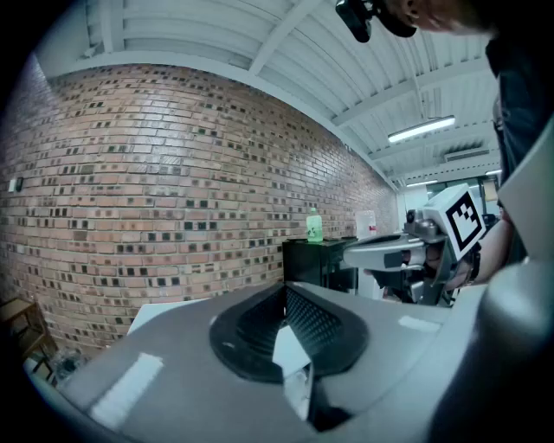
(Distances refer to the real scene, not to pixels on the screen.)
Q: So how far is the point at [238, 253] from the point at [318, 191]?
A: About 0.948 metres
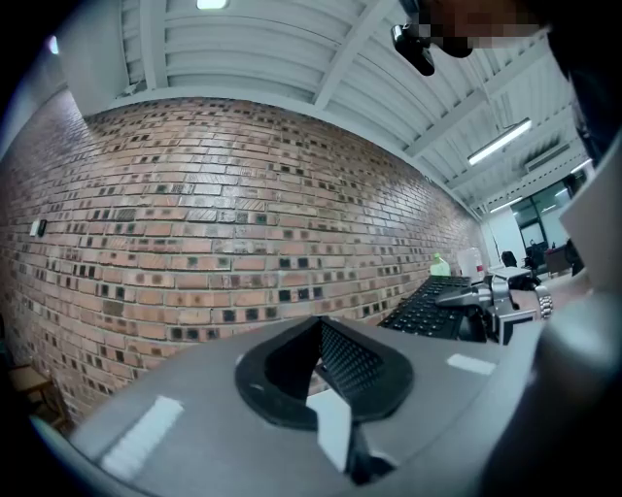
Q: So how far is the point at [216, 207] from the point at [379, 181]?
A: About 1.093 metres
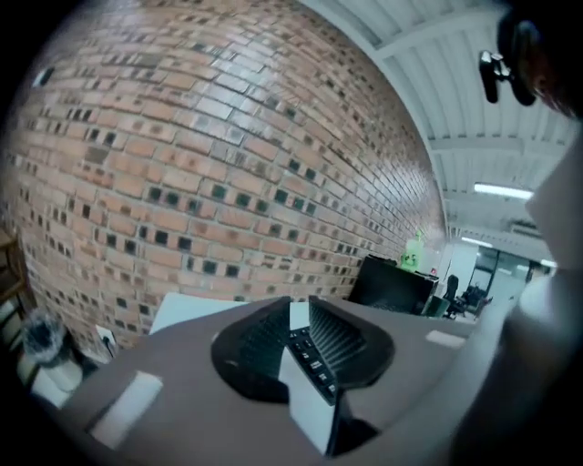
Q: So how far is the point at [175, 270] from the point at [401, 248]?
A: About 1.565 metres
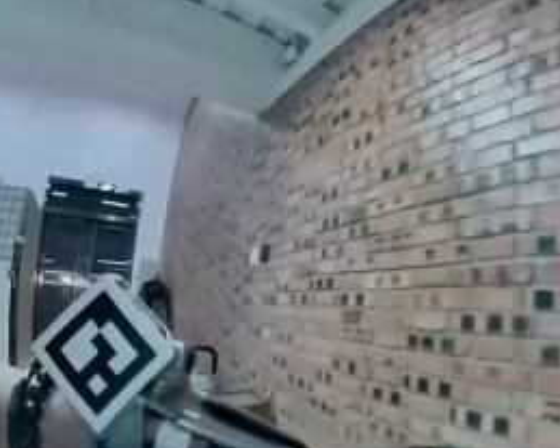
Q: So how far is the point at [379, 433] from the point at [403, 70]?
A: About 1.270 metres
